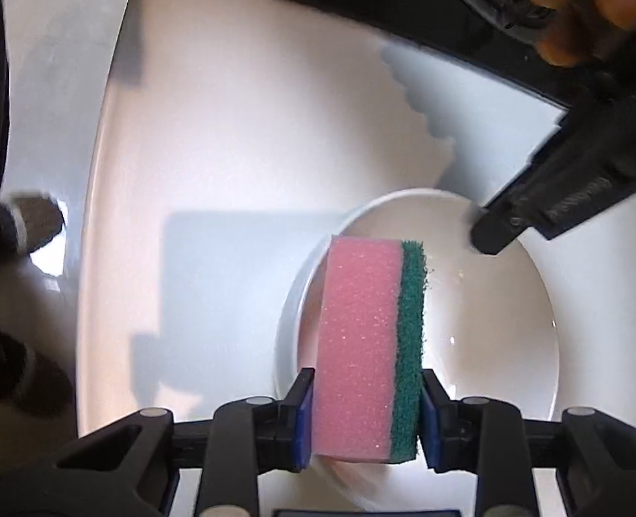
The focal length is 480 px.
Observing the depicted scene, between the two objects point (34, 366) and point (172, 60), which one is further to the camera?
point (34, 366)

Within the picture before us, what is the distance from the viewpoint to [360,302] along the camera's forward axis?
0.129m

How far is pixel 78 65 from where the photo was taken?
113.7cm

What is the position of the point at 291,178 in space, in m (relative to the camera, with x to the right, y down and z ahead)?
(-0.015, -0.045, 0.270)

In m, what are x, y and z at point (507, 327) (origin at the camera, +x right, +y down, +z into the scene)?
(0.100, 0.036, 0.241)

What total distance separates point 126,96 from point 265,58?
89 millimetres

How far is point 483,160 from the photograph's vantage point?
34.2cm

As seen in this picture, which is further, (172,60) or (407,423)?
(172,60)

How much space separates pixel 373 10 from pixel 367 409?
0.982 feet

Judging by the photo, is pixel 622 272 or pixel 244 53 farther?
pixel 622 272

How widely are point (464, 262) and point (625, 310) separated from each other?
0.265 m

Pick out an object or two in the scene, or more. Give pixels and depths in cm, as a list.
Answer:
- white bowl (504, 337): 24.2 cm
- pink-and-green sponge (368, 350): 12.4 cm

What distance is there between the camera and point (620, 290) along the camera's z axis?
395 millimetres

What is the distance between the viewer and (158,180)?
0.237 m

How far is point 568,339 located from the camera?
0.347 m

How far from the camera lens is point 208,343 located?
9.18 inches

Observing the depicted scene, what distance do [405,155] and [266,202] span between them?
0.341ft

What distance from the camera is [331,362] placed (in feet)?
0.406
